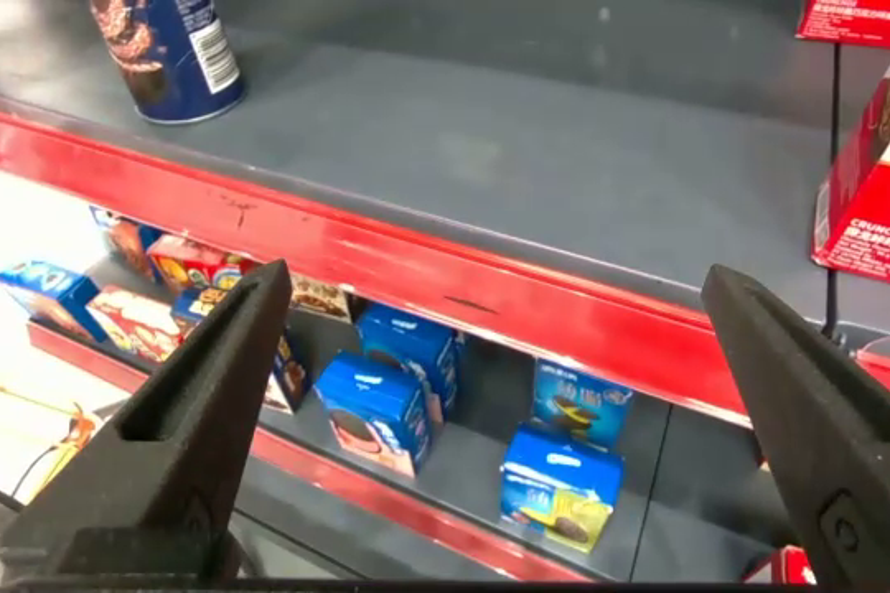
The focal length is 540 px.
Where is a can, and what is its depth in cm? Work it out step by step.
Pixel: (162, 33)
Edges: (120, 71), (223, 30)
Size in pixels = √((223 − 120)² + (71 − 30)²) = 111 px
True size ≈ 6.1 cm
Depth = focal length × true size / size in pixels = 540 × 6.1 / 111 = 29.7 cm
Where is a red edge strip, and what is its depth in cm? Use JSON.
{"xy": [470, 541], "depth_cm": 59.5}
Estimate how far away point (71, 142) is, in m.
0.330
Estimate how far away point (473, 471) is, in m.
0.617
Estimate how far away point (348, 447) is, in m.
0.632
